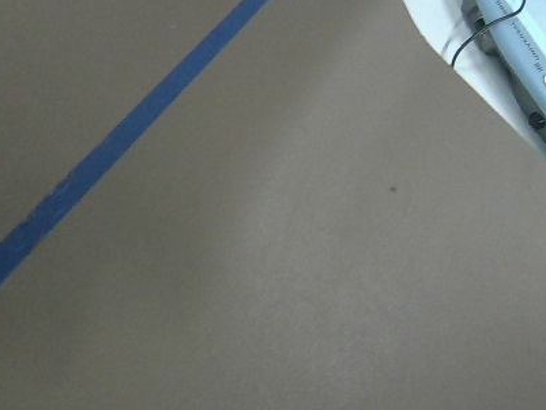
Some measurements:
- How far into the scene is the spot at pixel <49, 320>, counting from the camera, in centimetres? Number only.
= 23.4
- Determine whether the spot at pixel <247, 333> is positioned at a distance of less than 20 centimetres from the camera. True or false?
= false
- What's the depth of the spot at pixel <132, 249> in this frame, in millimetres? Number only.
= 262
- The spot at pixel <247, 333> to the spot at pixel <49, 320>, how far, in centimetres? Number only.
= 8.4
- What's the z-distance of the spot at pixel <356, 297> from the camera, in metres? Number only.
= 0.316
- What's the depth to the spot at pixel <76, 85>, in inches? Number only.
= 10.9
